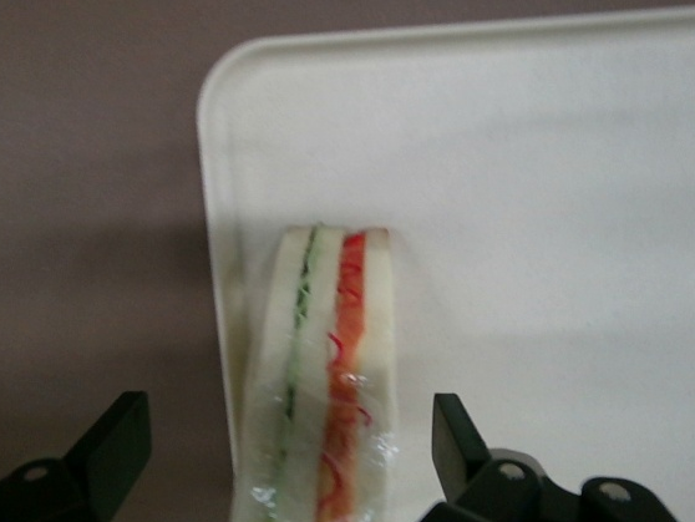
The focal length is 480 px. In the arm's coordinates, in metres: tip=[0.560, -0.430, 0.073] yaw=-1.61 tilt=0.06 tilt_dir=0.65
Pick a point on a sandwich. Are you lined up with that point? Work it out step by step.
Sandwich: at (325, 376)
Going straight down, the gripper lands at: (298, 388)
Error right in the picture: about 0.010 m
Error up in the picture: about 0.002 m
Picture right, in the arm's axes = (cos(yaw), sin(yaw)) = (cos(-1.61), sin(-1.61)) = (-0.039, -0.999)
Picture up, in the arm's axes = (-sin(yaw), cos(yaw)) = (0.999, -0.039)
Move = error right * picture right + error up * picture up = 0.010 * (-0.039, -0.999) + 0.002 * (0.999, -0.039) = (0.002, -0.010) m
New position = tip + move = (0.560, -0.430) + (0.002, -0.010) = (0.562, -0.440) m
Distance to move = sqrt(0.002^2 + (-0.010)^2) = 0.010 m
Lined up (within 0.02 m)? 0.010 < 0.02, so yes
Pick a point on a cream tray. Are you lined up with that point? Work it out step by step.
Cream tray: at (527, 189)
Going straight down, the gripper lands at: (298, 388)
Error right in the picture: about 0.101 m
Error up in the picture: about 0.069 m
Picture right, in the arm's axes = (cos(yaw), sin(yaw)) = (cos(-1.61), sin(-1.61)) = (-0.039, -0.999)
Picture up, in the arm's axes = (-sin(yaw), cos(yaw)) = (0.999, -0.039)
Move = error right * picture right + error up * picture up = 0.101 * (-0.039, -0.999) + 0.069 * (0.999, -0.039) = (0.065, -0.104) m
New position = tip + move = (0.560, -0.430) + (0.065, -0.104) = (0.625, -0.534) m
Distance to move = sqrt(0.065^2 + (-0.104)^2) = 0.123 m
Lined up (within 0.02 m)? 0.123 >= 0.02, so no
